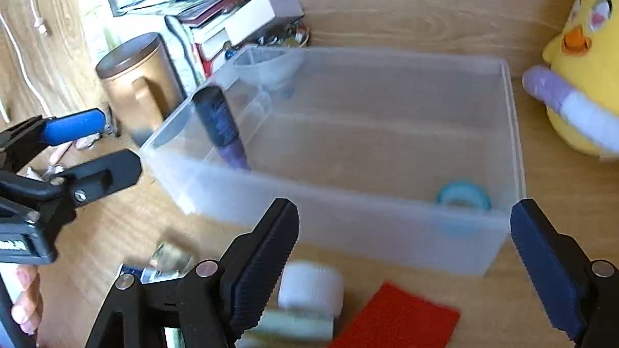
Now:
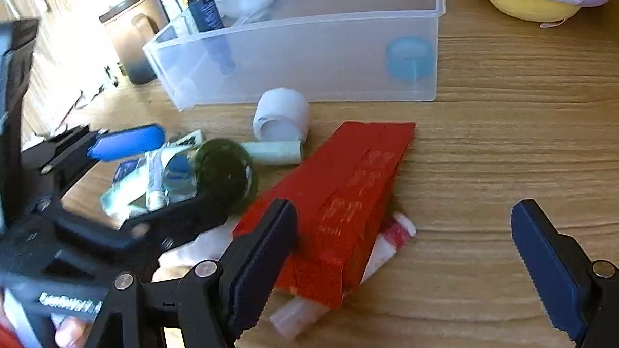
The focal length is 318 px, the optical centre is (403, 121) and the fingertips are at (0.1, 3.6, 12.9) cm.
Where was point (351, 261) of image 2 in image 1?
out of view
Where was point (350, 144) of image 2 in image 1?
[386, 329]
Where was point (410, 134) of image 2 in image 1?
[452, 327]
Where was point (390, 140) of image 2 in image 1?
[430, 332]
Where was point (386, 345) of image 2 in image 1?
out of view
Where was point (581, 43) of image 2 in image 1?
out of view
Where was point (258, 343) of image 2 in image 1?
out of view
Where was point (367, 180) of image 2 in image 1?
out of view
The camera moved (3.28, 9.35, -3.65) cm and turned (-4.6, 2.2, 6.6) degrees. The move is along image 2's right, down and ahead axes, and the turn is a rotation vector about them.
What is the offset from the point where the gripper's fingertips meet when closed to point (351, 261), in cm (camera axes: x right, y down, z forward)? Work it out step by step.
Same point in image 1: out of view, so can't triangulate
Depth by eye: about 11.0 cm
Right of the camera: about -1.9 cm
Down from the camera: about 5.2 cm
Offset = (right, down, depth) - fingertips = (-1.9, 5.2, 11.0) - (0.1, 3.6, 12.9) = (-2.0, 1.6, -1.9) cm
Between the fingers? maybe
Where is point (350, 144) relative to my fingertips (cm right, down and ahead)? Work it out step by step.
Same point in image 1: (386, 329)
Lens distortion: too large to triangulate
Depth by eye: about 18.8 cm
Right of the camera = (x - centre x) * depth / focal length = (350 - 403) * 18.8 / 318 = -3.1 cm
Down from the camera = (y - centre y) * depth / focal length = (144 - 121) * 18.8 / 318 = 1.4 cm
Offset = (right, down, depth) - fingertips = (-3.1, 1.4, 18.8) - (0.1, 3.6, 12.9) = (-3.2, -2.2, 5.9) cm
Between the fingers? no
